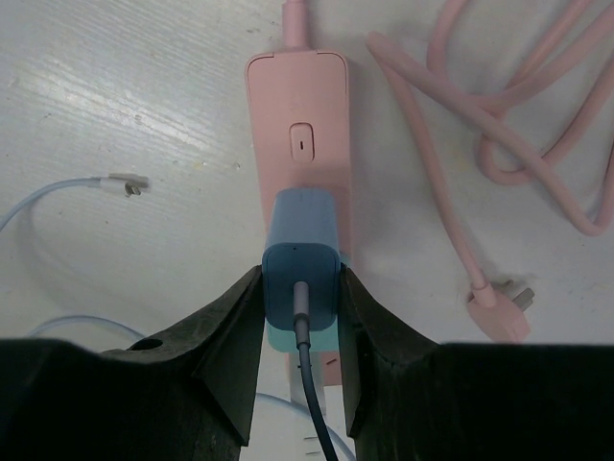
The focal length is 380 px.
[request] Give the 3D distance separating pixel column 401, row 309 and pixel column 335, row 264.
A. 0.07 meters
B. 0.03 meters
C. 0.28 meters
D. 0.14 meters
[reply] D
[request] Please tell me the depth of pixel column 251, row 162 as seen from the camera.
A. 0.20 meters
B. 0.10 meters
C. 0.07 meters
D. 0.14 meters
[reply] A
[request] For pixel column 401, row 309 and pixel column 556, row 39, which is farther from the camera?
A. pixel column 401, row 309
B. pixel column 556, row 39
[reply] A
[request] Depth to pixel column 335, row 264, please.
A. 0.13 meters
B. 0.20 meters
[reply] A
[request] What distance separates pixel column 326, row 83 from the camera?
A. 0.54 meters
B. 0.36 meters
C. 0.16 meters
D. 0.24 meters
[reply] C
